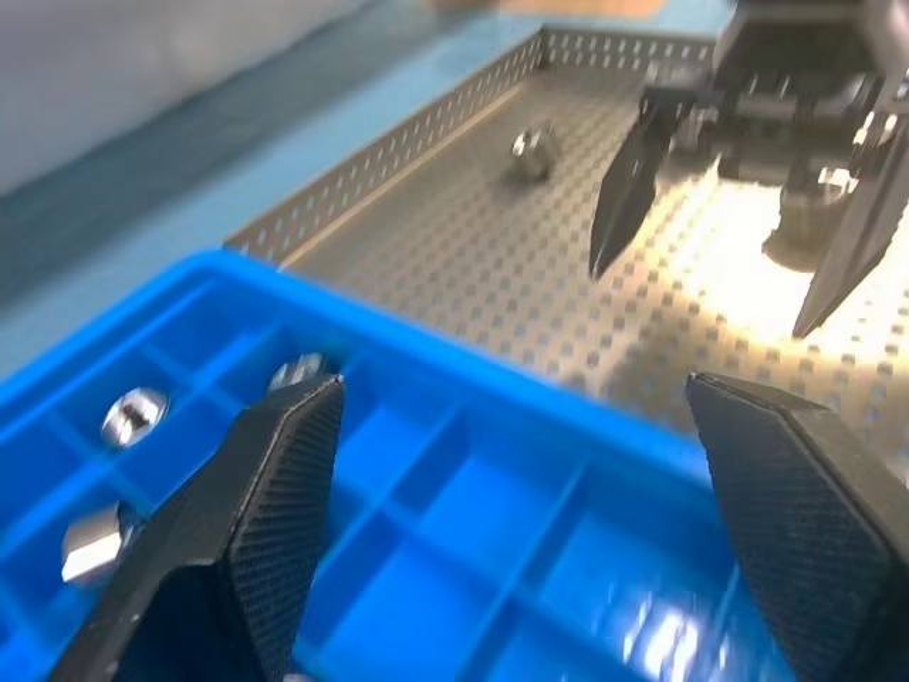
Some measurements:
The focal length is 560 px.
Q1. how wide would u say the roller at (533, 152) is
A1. About 35 mm

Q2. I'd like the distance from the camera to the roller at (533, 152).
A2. About 403 mm

